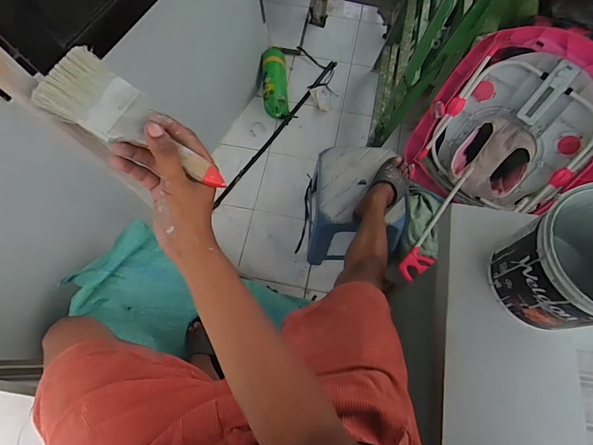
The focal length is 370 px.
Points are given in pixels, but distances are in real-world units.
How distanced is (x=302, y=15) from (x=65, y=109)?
79.36 inches

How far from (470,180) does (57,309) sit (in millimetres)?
1378

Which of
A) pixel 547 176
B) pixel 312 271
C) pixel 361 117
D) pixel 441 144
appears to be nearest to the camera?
pixel 547 176

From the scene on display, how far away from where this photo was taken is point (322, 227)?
3.961ft

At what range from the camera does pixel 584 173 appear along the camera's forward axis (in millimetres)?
1135

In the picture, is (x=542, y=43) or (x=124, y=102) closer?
(x=124, y=102)

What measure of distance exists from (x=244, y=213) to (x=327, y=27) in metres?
1.209

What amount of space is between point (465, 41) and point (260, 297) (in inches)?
39.25

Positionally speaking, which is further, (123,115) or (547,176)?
(547,176)

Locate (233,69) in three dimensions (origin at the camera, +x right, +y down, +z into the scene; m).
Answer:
(-0.279, -0.685, 1.665)

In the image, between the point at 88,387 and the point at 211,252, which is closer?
the point at 211,252

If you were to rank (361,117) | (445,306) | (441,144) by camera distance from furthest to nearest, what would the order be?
(361,117), (441,144), (445,306)

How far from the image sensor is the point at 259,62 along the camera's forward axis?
1768mm

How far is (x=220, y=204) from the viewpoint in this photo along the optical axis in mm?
1706

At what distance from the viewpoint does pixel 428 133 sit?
136.6cm

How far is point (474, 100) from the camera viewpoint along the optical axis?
1297mm

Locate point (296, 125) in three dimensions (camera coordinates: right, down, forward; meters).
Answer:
(0.002, -0.471, 1.800)

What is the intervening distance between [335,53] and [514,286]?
1702 millimetres

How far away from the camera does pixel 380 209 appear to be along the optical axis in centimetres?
100.2

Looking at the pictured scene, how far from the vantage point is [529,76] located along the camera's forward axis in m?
1.201

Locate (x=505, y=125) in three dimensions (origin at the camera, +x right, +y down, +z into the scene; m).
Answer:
(0.736, -0.340, 1.266)

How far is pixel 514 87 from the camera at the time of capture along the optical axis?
123.6cm

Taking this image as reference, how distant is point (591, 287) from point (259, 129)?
1452 millimetres
